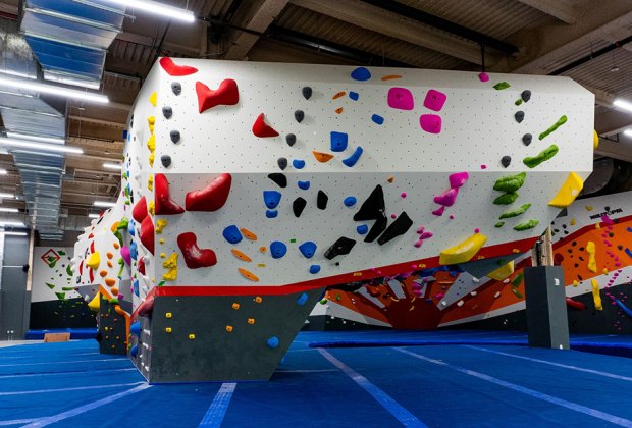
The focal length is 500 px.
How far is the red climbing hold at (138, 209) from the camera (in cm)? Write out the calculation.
Opposite edges: (146, 200), (133, 218)
Actual size ≈ 21.2 cm
Size in the image = √((146 − 133)² + (218 − 200)²) = 22 px
Depth = focal length × actual size / size in the image = 500 × 21.2 / 22 = 481.8 cm
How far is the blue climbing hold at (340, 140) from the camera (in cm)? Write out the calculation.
Opposite edges: (338, 131), (338, 152)
Actual size ≈ 19.2 cm
Size in the image = 152 − 131 = 21 px
Depth = focal length × actual size / size in the image = 500 × 19.2 / 21 = 457.1 cm
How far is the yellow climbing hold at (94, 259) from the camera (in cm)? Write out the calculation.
Opposite edges: (95, 251), (94, 269)
Actual size ≈ 28.2 cm
Size in the image = √((95 − 94)² + (269 − 251)²) = 18 px
Depth = focal length × actual size / size in the image = 500 × 28.2 / 18 = 783.3 cm
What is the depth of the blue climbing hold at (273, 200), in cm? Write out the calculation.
Opposite edges: (263, 196), (281, 196)
Actual size ≈ 17.4 cm
Size in the image = 281 − 263 = 18 px
Depth = focal length × actual size / size in the image = 500 × 17.4 / 18 = 483.3 cm
